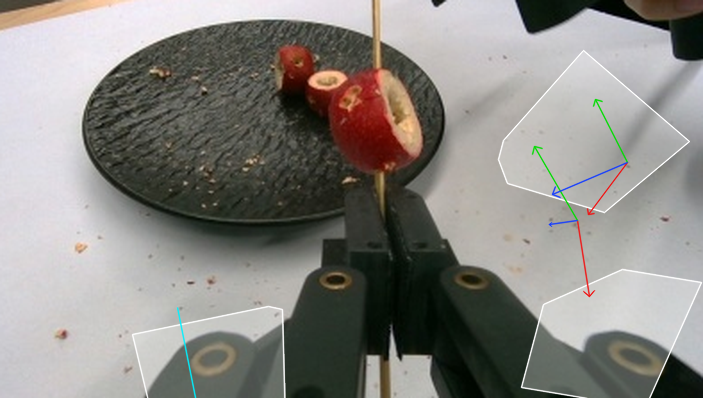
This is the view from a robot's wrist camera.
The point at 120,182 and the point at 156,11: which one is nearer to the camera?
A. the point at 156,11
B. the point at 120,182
B. the point at 120,182
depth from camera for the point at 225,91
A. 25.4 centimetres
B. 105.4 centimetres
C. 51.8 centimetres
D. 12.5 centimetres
A. 25.4 centimetres
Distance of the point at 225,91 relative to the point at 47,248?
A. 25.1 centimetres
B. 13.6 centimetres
B. 13.6 centimetres
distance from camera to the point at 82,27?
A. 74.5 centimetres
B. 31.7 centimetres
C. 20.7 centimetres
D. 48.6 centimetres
B. 31.7 centimetres
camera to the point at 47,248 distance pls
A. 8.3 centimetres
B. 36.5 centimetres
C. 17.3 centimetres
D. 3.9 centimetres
C. 17.3 centimetres
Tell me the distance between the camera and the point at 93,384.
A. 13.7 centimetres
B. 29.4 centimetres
A. 13.7 centimetres
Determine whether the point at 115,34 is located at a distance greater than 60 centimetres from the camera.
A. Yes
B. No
B. No
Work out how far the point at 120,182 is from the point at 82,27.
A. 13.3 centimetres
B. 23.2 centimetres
B. 23.2 centimetres
